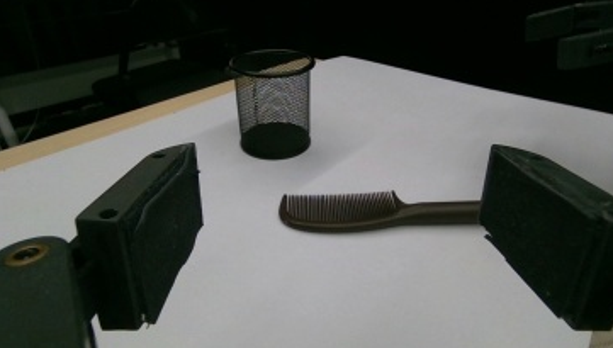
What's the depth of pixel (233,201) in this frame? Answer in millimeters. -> About 343 mm from the camera.
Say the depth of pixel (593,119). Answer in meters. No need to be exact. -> Looks like 0.51 m.
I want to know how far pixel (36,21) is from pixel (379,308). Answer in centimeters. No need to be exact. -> I'd say 181 cm.
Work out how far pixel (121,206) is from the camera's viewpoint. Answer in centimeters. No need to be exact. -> It's roughly 7 cm from the lens.
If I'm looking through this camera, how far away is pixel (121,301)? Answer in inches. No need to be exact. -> Around 3 in.
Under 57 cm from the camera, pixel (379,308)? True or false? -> true
